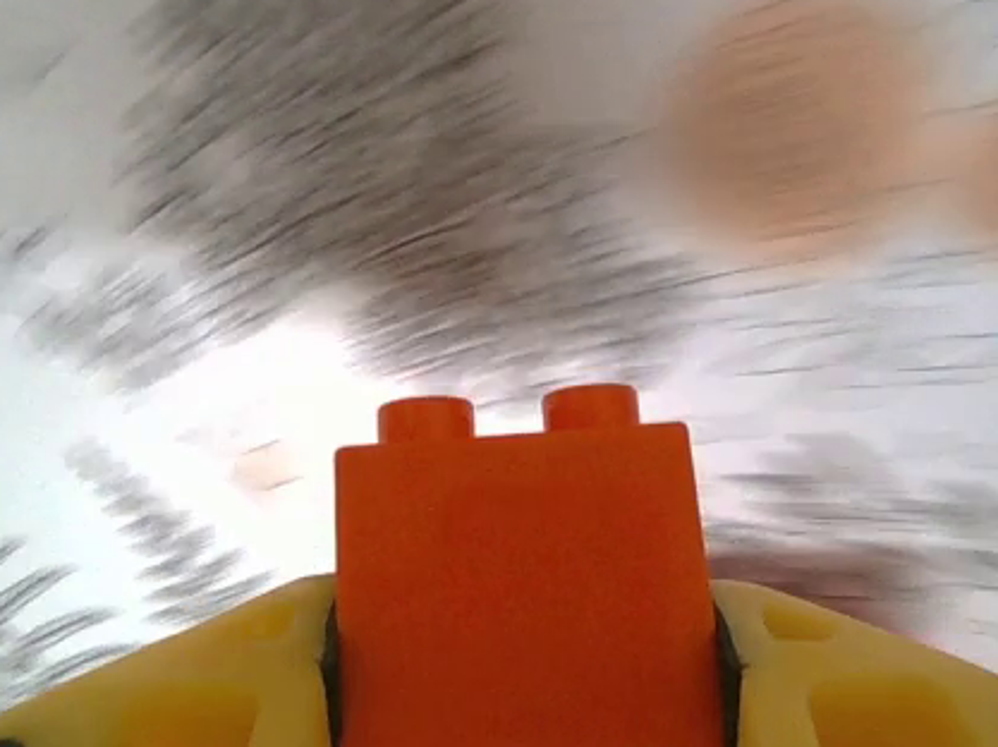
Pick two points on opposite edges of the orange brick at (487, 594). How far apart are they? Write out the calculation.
Physical size ≈ 3.3 cm
Opposite edges: (338, 605), (706, 578)
Size in pixels = √((706 - 338)² + (605 - 578)²) = 369 px
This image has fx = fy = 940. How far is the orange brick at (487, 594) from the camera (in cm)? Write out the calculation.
Distance from the camera = focal length × physical size / size in pixels = 940 × 3.3 / 369 = 8.4 cm
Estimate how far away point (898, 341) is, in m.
0.149
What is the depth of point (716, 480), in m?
0.152
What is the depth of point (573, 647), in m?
0.080
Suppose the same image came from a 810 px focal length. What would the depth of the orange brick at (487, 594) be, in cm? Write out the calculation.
Distance from the camera = focal length × physical size / size in pixels = 810 × 3.3 / 369 = 7.2 cm
